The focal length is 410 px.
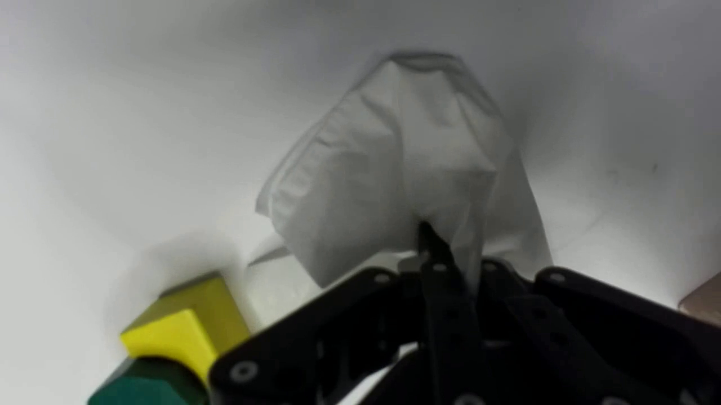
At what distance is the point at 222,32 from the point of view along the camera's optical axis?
0.156m

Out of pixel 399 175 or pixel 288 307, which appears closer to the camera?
pixel 399 175

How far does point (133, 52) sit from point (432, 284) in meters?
0.140

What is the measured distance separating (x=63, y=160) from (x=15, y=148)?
0.77 inches

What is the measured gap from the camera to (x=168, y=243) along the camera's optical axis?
0.174m

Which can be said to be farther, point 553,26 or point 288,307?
point 288,307

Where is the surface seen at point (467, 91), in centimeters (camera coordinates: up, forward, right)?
(4.3, 15.6, 3.9)

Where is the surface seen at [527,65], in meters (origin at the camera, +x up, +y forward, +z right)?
(0.054, 0.160, 0.063)

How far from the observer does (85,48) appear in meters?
0.158

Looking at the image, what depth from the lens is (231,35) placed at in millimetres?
156

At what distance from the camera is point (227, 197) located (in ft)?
0.557

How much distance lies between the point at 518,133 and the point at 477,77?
28 millimetres

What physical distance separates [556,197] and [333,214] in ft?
0.304

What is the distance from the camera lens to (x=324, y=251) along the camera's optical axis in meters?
0.161

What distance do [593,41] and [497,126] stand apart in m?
0.050

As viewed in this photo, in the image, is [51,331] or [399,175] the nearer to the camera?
[399,175]

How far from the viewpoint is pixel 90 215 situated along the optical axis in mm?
172

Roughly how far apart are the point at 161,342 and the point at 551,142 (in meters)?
0.167

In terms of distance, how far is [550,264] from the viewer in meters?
0.168

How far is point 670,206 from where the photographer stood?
0.569 ft

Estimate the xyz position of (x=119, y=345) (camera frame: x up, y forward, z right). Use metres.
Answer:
(-0.063, 0.185, -0.109)
